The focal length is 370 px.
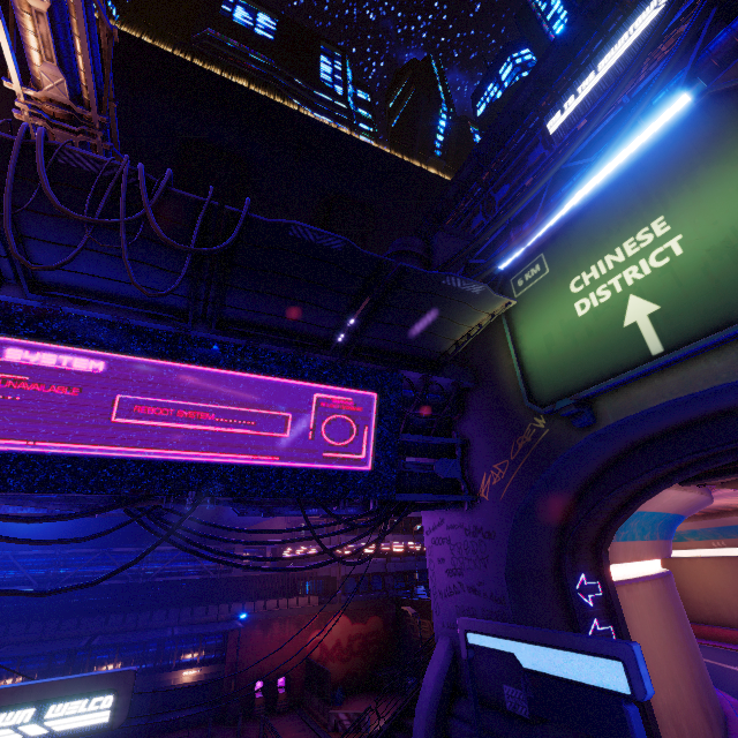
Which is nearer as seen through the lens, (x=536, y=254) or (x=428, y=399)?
(x=536, y=254)

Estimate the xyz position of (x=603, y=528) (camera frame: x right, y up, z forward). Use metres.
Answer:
(9.08, -6.18, 14.28)

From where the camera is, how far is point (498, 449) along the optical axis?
534 inches

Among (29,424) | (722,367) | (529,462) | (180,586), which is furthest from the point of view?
(180,586)

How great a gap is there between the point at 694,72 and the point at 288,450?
1537cm

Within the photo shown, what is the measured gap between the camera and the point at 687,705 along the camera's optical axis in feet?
48.3

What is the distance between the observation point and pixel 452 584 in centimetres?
1459

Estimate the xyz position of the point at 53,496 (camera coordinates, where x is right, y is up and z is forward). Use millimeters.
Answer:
(-8694, -3512, 10172)

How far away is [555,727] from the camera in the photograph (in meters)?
10.8

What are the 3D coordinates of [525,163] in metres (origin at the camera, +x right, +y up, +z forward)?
(15.20, 20.03, 35.91)

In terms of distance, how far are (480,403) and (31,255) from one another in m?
14.4

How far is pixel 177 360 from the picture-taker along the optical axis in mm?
10219

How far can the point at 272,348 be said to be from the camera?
1184 cm

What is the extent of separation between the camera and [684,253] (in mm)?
8602

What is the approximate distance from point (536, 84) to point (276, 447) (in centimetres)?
4032

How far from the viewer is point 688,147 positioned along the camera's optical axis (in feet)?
29.1

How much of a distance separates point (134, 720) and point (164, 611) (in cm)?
574

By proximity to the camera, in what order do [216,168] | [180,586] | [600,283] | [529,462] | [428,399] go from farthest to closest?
[216,168], [180,586], [428,399], [529,462], [600,283]

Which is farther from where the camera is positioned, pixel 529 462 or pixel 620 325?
pixel 529 462

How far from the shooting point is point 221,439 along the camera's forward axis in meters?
10.4

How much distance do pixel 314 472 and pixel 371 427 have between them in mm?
2417

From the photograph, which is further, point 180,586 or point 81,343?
point 180,586

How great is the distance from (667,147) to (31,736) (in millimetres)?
18241
